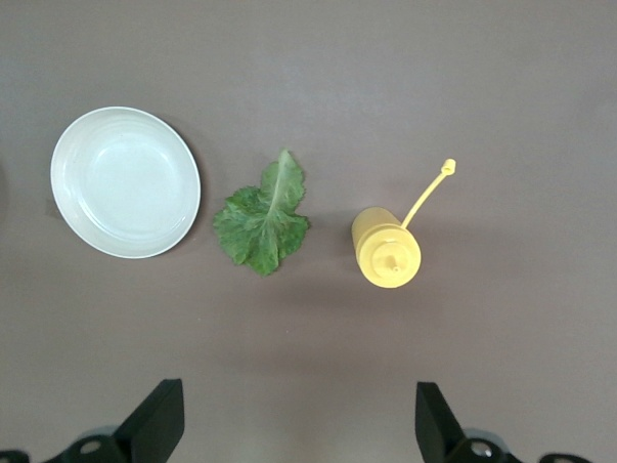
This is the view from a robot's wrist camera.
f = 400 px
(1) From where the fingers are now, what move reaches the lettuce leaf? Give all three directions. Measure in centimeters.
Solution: 8 centimetres left, 6 centimetres up and 38 centimetres forward, gripper frame.
